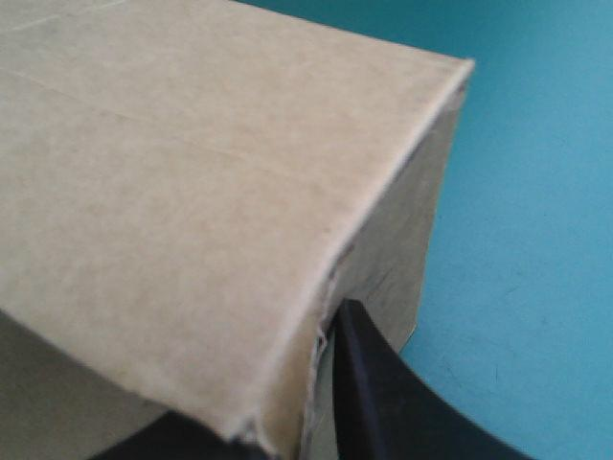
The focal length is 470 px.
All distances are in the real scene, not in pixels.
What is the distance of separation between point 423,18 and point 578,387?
0.853 feet

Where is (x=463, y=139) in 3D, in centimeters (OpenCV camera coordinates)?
(10.0, -4.4, 30.3)

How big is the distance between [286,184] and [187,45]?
0.071 m

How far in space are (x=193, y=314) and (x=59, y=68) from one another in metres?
0.094

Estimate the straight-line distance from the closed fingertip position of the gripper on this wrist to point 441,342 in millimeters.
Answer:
155

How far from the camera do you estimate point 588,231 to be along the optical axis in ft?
0.862

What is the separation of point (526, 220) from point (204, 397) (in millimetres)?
245

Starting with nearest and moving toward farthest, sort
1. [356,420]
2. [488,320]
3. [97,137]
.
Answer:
[356,420]
[97,137]
[488,320]

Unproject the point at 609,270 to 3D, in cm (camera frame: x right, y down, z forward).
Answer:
(16.0, 3.3, 25.1)

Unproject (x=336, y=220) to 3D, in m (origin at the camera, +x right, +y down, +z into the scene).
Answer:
(0.006, 0.003, 0.094)

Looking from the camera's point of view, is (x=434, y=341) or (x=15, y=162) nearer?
(x=15, y=162)

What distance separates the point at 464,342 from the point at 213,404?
0.687ft

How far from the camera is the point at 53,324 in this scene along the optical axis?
0.258 ft

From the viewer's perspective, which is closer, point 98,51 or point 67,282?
point 67,282

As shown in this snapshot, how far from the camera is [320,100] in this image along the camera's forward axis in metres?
0.124

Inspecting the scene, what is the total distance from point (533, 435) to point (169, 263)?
0.714ft

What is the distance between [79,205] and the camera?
0.098m

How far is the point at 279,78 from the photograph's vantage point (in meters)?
0.132

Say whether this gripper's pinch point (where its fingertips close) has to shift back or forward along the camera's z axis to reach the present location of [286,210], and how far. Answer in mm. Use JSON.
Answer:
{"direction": "back", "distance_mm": 24}

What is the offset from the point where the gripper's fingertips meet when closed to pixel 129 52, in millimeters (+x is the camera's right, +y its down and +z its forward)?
(-54, -79, 21)

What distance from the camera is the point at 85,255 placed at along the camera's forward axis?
0.089 metres

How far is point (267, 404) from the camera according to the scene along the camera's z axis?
7.5 cm

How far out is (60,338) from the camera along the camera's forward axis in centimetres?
7.7

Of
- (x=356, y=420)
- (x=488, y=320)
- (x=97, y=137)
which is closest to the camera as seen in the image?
(x=356, y=420)

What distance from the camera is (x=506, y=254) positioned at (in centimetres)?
26.7

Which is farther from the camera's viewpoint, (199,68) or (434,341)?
(434,341)

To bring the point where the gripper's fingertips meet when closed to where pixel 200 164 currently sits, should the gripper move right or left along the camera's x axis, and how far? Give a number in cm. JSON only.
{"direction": "left", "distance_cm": 2.5}
